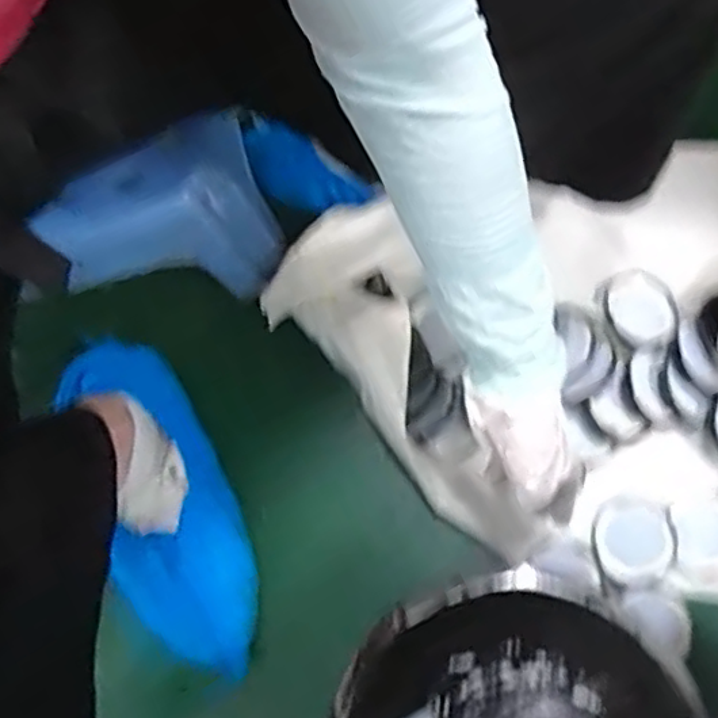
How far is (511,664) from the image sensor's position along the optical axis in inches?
24.62

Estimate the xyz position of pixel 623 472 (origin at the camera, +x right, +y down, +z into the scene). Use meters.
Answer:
(0.219, 0.092, 0.651)

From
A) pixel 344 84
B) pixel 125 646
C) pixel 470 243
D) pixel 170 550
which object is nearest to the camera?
pixel 344 84

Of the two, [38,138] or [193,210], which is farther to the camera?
[193,210]

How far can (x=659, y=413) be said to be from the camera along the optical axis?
24.97 inches

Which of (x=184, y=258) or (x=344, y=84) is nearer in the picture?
(x=344, y=84)

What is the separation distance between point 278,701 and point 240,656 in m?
0.076

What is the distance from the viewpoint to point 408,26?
0.301 metres

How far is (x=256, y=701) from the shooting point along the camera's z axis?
664 mm

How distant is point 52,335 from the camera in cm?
67.4

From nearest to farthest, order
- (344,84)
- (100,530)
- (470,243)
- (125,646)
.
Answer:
(344,84) → (470,243) → (100,530) → (125,646)

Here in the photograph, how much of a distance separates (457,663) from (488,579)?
0.252ft

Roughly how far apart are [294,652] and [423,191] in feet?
1.492

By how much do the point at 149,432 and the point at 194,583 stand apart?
113mm

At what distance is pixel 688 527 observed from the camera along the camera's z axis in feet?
2.071

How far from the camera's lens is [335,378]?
0.744 m

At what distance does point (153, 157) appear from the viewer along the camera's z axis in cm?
54.9

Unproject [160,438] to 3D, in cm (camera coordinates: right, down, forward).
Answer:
(-14.2, 5.5, 61.3)

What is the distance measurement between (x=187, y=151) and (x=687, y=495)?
1.539 ft

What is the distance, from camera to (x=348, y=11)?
297 millimetres

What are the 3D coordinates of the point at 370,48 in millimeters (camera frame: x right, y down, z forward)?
(5, -122, 306)

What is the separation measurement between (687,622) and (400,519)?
0.819ft
